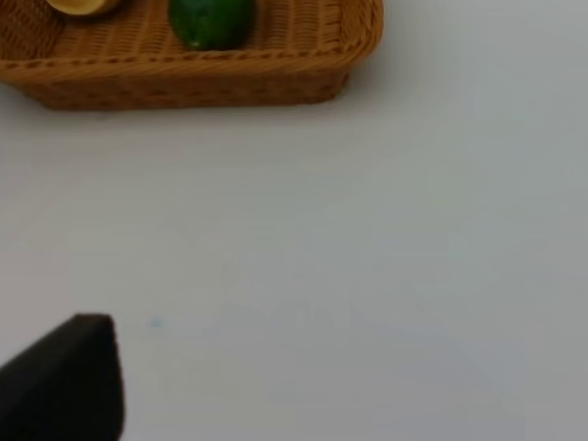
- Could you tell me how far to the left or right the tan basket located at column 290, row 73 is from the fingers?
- 5.8 cm left.
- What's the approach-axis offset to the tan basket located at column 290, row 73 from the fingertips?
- Approximately 37.5 cm.
